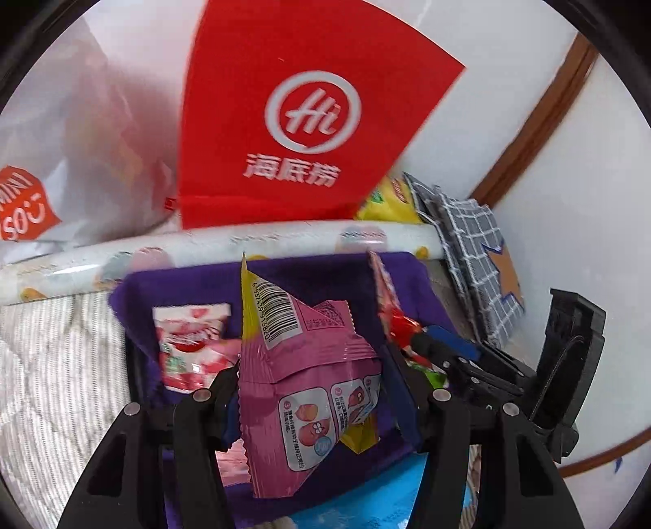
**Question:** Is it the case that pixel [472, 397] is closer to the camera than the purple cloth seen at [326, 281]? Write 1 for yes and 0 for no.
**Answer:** 1

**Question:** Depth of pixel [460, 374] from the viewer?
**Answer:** around 15 cm

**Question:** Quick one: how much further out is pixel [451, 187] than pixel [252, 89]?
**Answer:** around 39 cm

